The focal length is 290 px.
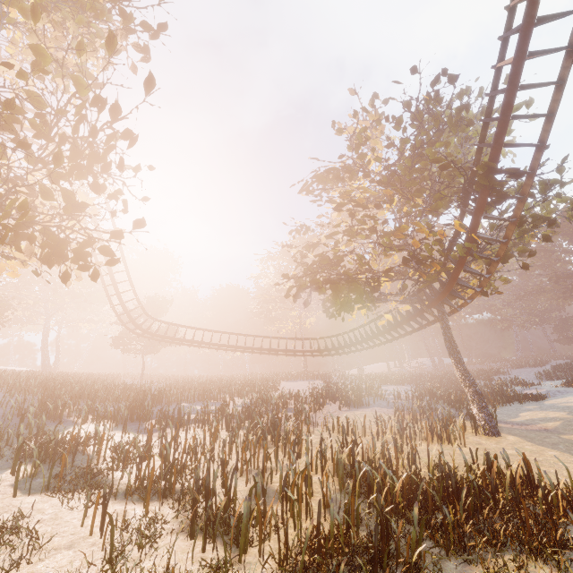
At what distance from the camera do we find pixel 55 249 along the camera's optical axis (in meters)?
6.92

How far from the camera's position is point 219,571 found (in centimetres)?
498

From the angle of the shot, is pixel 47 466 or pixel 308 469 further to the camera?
pixel 47 466

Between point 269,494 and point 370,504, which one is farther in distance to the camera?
point 269,494

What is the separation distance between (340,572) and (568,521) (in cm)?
665

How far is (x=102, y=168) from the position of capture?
21.6ft

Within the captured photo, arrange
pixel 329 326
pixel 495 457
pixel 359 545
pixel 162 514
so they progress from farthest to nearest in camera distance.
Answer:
1. pixel 329 326
2. pixel 495 457
3. pixel 162 514
4. pixel 359 545

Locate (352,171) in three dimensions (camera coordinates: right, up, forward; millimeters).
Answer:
(3732, 6525, 16250)

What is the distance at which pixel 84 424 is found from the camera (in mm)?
14203

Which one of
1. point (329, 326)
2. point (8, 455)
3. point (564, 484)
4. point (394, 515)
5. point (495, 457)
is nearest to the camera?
point (394, 515)

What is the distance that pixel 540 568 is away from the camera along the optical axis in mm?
5602

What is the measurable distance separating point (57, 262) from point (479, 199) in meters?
14.6

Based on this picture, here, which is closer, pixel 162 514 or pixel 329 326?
pixel 162 514

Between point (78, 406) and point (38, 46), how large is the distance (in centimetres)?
1740

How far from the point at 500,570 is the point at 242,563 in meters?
4.78

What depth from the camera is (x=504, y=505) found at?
721 cm

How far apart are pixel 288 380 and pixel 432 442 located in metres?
31.3

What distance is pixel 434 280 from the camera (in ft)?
51.5

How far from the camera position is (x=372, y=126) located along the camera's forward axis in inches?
809

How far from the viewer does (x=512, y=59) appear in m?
9.85

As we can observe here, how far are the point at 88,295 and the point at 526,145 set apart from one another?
4670cm

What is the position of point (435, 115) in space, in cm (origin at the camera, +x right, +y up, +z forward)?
(818, 936, 1572)

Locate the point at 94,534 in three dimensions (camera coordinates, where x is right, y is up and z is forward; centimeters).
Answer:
(-421, -543, 628)
